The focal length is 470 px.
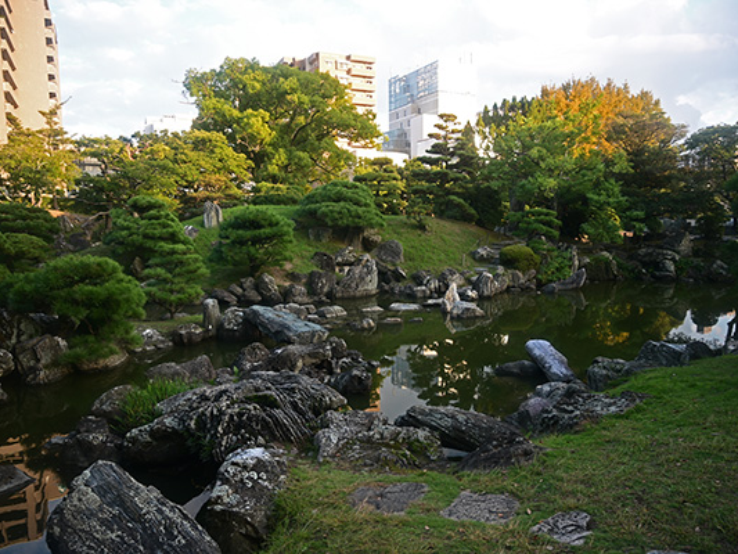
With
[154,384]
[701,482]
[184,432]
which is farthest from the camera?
[154,384]

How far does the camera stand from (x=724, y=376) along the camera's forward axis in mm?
5742

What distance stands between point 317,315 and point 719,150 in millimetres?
22038

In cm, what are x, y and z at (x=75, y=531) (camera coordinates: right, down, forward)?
(-205, 178, 334)

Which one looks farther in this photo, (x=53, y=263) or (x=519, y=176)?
(x=519, y=176)

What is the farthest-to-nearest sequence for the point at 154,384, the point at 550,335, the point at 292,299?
the point at 292,299 → the point at 550,335 → the point at 154,384

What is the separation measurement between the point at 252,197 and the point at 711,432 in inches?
912

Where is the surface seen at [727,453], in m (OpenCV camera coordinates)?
(2.95, 1.45, 3.73)

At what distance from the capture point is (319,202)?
2154 cm

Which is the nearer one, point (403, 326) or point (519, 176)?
point (403, 326)

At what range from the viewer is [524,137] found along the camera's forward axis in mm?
23380

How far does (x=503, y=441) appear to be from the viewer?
4.81 metres

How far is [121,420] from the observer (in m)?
6.59

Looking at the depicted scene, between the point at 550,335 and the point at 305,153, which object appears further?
the point at 305,153

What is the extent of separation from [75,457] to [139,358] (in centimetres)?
488

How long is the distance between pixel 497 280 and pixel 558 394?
13.0 m

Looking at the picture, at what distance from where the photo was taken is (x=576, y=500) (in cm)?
338

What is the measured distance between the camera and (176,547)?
3265 mm

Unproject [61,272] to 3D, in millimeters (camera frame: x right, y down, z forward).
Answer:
(-5994, -96, 9315)

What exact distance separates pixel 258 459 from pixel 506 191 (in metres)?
23.3

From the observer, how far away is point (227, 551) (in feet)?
11.5

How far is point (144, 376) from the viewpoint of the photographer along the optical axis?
30.4 feet

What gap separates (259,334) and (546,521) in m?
9.90
